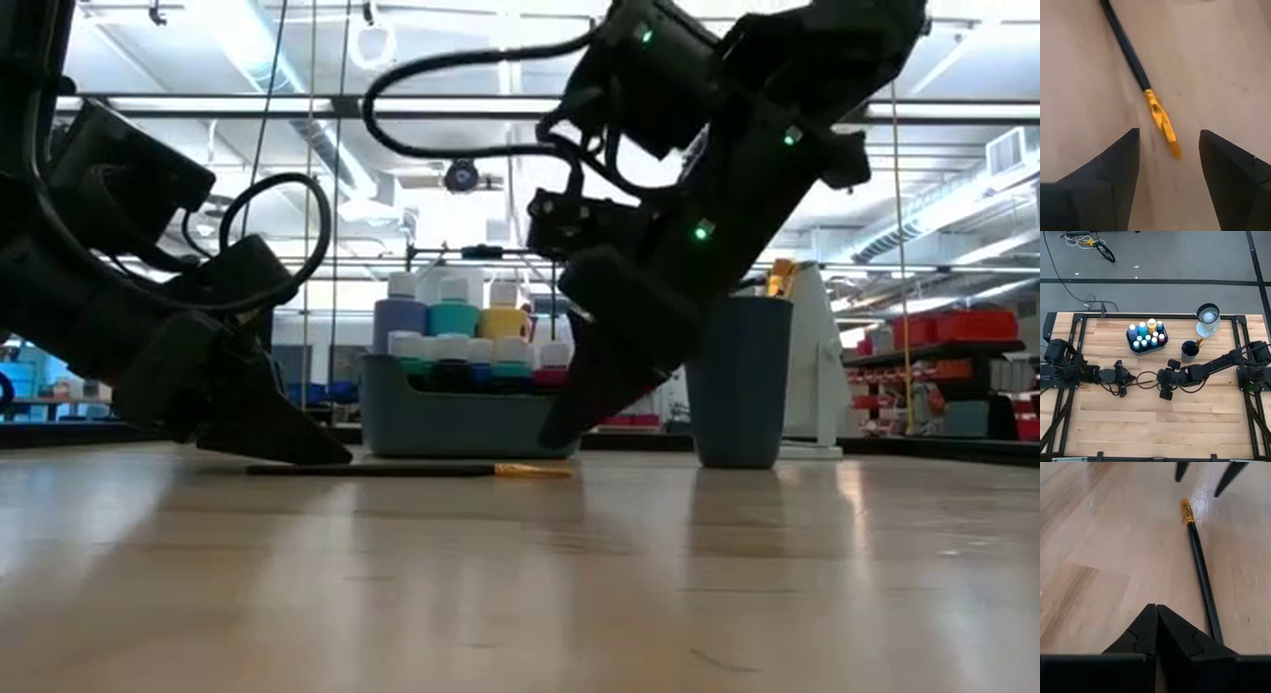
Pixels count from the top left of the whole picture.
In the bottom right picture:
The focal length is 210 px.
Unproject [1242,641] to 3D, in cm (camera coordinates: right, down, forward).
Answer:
(4.4, 3.3, 11.0)

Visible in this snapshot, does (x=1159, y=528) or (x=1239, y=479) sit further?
(x=1239, y=479)

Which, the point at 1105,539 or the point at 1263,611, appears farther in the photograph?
the point at 1105,539

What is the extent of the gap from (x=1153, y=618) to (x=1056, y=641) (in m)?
0.050

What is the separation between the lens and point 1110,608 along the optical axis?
11.2cm

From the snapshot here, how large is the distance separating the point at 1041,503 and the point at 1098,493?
2.07 inches

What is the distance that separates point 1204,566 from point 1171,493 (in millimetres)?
104

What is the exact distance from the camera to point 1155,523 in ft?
0.563

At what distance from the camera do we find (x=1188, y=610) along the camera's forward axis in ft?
0.388

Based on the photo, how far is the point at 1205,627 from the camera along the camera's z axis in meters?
0.113

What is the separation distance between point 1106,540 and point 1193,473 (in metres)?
0.157

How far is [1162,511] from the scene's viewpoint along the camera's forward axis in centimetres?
18.4

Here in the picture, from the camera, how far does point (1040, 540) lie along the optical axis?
0.142m

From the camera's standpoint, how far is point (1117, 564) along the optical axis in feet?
0.445

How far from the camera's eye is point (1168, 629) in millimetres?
77

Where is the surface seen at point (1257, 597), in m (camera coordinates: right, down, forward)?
(0.061, 0.012, 0.131)

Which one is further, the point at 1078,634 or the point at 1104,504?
the point at 1104,504
